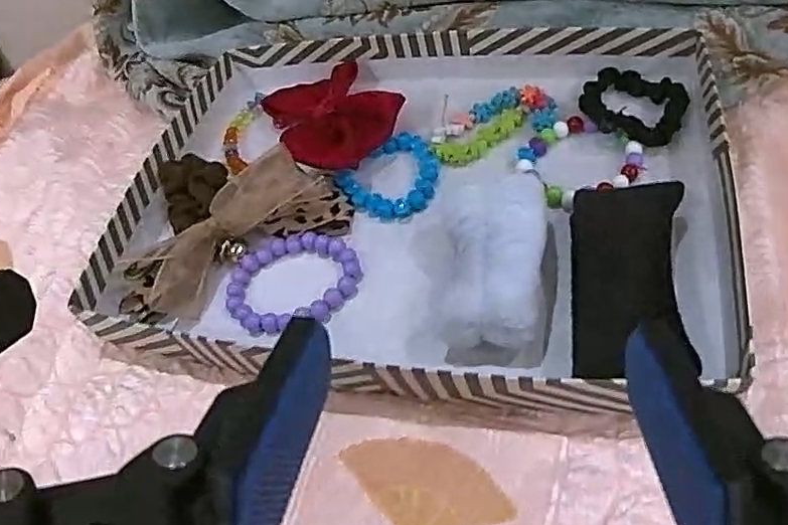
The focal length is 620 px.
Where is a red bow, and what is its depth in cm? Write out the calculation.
Location: (333, 110)
Edges: (284, 145), (391, 91)
Span in pixels = sqrt((391 - 284)^2 + (145 - 91)^2) = 120 px
True span: about 7.1 cm
Depth = focal length * true span / span in pixels = 620 * 7.1 / 120 = 36.7 cm
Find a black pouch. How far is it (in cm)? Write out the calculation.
Location: (622, 279)
Edges: (570, 283), (674, 279)
Span in pixels = sqrt((674 - 570)^2 + (283 - 279)^2) = 104 px
True span: about 4.4 cm
Depth = focal length * true span / span in pixels = 620 * 4.4 / 104 = 26.2 cm
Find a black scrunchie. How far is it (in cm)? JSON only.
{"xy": [636, 105], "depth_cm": 35.7}
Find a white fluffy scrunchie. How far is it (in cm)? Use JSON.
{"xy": [494, 271], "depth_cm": 25.1}
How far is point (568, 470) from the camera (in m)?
0.218
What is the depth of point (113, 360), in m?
0.281
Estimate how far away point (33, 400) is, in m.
0.259
